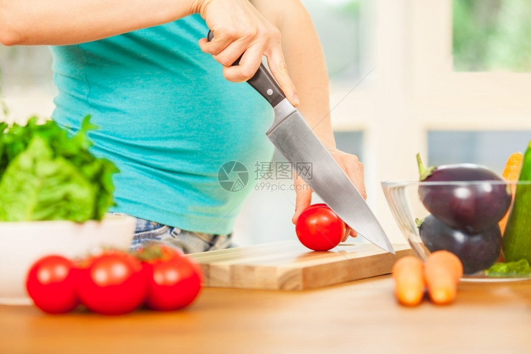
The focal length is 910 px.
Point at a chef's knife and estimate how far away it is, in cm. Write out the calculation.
Location: (315, 161)
Endpoints: (210, 31), (391, 252)
Size in pixels = √((391 − 210)² + (252 − 31)²) = 286 px
Physical size ≈ 34.7 cm
Depth = focal length × physical size / size in pixels = 910 × 34.7 / 286 = 110.4 cm
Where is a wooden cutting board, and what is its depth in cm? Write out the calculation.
Location: (293, 266)
Endpoints: (202, 270), (412, 253)
Size in pixels = √((412 − 202)² + (270 − 253)²) = 211 px
Physical size ≈ 23.4 cm
Depth = focal length × physical size / size in pixels = 910 × 23.4 / 211 = 100.9 cm
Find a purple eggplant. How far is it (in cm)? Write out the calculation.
Location: (464, 195)
Endpoints: (420, 180), (508, 207)
Size in pixels = √((508 − 420)² + (207 − 180)²) = 92 px
Physical size ≈ 9.4 cm
Depth = focal length × physical size / size in pixels = 910 × 9.4 / 92 = 93.0 cm
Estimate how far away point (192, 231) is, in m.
1.27
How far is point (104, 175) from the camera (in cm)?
84.9
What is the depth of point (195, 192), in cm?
129.0
